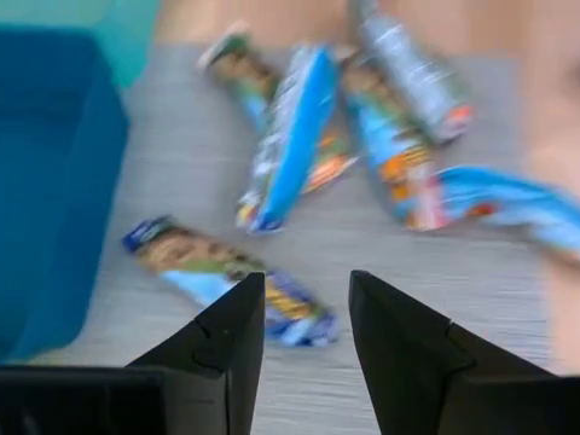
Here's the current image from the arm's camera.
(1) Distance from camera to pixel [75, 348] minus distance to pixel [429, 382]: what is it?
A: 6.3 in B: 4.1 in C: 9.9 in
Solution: A
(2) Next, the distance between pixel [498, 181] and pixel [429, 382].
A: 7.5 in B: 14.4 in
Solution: A
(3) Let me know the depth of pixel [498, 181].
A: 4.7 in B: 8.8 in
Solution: B
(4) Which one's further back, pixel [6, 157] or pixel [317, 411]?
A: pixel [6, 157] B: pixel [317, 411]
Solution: A
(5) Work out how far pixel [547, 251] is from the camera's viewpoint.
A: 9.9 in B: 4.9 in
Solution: A
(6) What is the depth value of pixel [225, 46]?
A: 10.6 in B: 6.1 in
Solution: A
